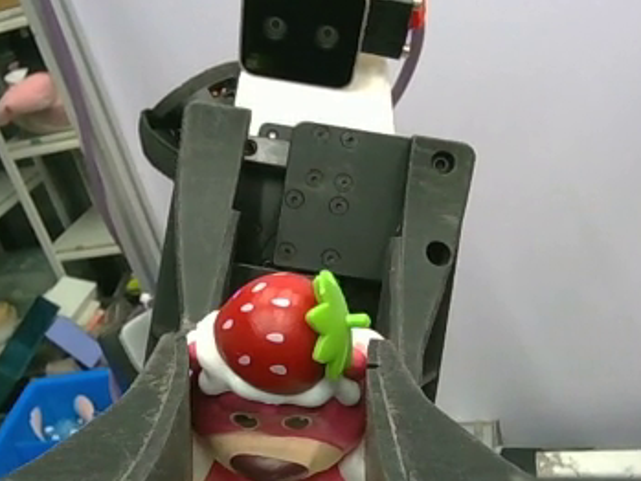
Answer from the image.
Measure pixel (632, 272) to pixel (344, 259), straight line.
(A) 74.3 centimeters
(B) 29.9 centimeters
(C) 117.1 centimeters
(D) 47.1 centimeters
(D)
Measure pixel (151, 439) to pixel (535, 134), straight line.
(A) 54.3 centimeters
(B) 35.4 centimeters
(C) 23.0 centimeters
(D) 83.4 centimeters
(A)
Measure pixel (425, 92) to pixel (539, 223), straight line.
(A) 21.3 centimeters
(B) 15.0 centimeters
(B)
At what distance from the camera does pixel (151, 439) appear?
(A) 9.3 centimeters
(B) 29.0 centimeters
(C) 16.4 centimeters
(A)
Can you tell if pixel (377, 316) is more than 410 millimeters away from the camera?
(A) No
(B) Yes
(A)
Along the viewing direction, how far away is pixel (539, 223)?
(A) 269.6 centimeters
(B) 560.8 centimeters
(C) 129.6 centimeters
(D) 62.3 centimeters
(D)
